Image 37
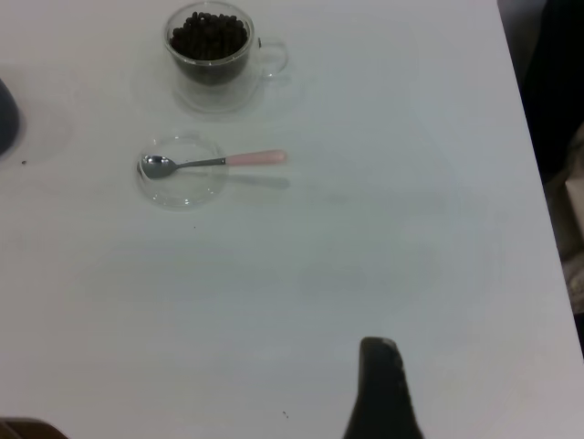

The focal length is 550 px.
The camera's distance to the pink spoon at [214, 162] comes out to 55.6 cm.
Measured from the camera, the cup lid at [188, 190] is 54.0 cm away.
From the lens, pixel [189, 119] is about 58.2 cm away.
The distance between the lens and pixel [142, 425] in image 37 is 43.5 cm.
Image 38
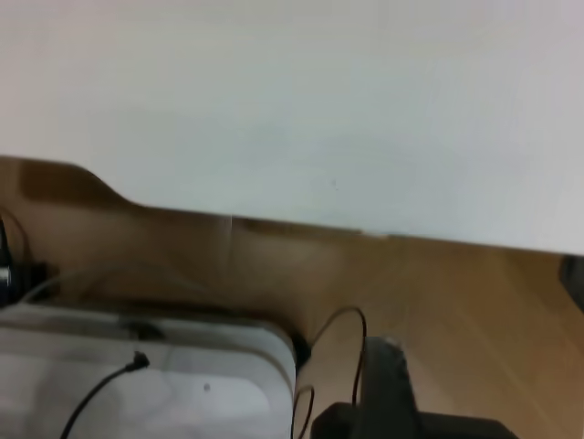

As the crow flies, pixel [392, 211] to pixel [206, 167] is 14.3 cm.
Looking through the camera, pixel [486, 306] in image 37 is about 49.2 cm away.
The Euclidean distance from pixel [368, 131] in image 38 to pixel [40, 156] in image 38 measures 24.6 cm.
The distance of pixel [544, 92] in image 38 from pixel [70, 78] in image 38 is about 34.9 cm.
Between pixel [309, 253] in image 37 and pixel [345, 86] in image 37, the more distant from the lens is pixel [345, 86] in image 37.
